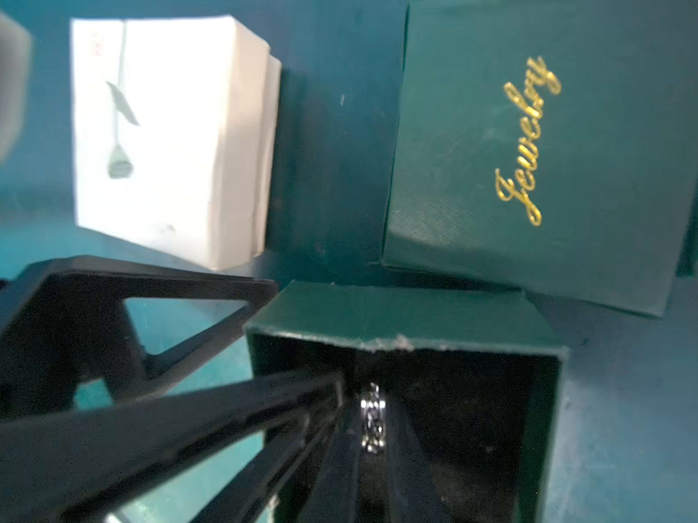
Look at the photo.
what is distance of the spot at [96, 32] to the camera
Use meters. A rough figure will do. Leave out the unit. 0.13
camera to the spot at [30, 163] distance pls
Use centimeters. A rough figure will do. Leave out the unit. 23
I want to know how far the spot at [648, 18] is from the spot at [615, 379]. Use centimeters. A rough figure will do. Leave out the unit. 10
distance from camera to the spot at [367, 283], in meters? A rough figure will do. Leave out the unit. 0.13
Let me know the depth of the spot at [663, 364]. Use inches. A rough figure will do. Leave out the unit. 4
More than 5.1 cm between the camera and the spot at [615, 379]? yes
